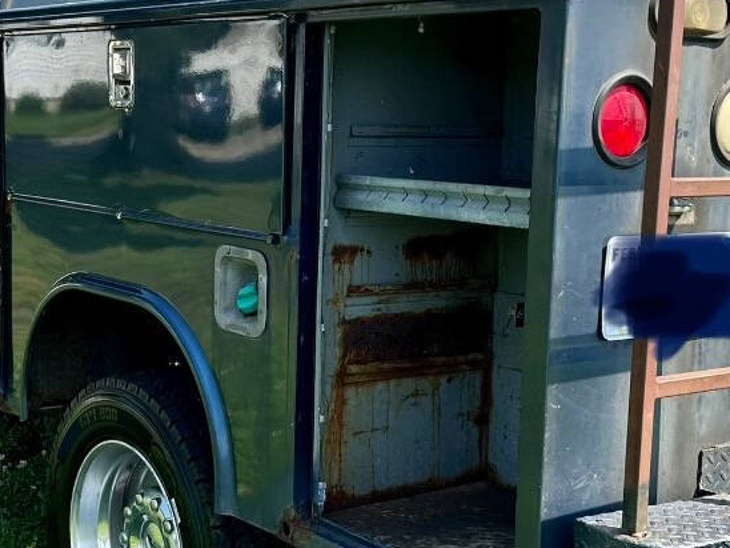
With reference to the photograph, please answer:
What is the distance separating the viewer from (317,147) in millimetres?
2742

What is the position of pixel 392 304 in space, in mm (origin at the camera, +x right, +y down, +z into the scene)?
(64, 70, 2936)

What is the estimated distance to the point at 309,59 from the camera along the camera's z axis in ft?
8.86

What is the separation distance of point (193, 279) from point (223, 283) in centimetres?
14

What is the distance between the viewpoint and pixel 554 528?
7.45 ft

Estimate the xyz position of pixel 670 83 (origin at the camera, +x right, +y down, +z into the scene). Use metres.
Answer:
(0.51, -0.32, 2.07)

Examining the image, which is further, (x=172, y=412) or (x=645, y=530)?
(x=172, y=412)

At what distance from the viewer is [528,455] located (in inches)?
89.0

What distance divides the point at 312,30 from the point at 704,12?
0.86 metres

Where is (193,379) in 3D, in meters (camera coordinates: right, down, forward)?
(-0.44, 0.27, 3.27)

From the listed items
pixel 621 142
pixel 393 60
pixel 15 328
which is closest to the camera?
pixel 621 142

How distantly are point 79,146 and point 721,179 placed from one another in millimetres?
1960

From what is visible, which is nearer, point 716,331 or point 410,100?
point 716,331

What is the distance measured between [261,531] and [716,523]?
1.21 meters

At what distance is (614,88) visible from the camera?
216cm

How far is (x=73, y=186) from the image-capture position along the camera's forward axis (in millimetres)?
3565

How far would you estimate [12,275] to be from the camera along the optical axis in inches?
155

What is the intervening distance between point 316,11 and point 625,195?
32.2 inches

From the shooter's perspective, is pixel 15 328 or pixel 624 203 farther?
pixel 15 328

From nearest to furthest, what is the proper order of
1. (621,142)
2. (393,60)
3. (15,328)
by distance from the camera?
1. (621,142)
2. (393,60)
3. (15,328)

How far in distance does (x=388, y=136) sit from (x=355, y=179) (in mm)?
154

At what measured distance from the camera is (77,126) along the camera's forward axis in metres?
3.52

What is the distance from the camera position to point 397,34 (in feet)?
9.15
